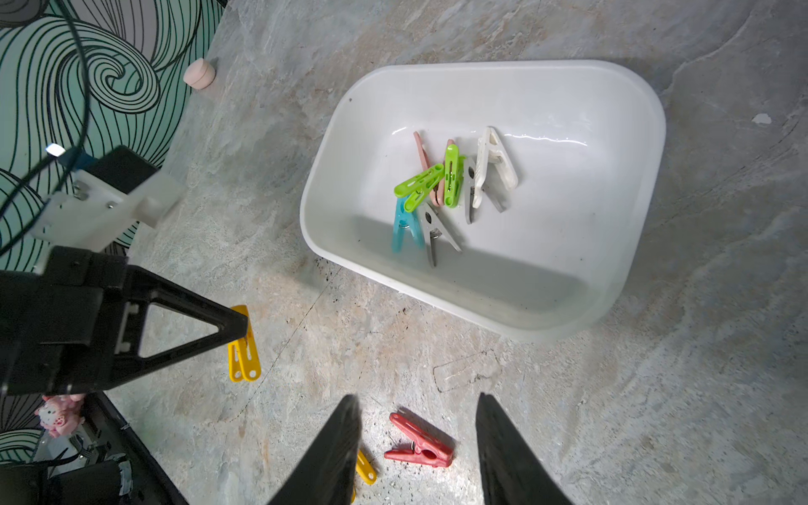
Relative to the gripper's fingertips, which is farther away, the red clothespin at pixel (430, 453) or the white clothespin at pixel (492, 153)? white clothespin
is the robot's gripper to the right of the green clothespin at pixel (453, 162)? no
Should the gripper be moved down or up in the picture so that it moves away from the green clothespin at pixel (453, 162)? down
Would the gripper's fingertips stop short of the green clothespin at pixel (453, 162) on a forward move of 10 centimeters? yes
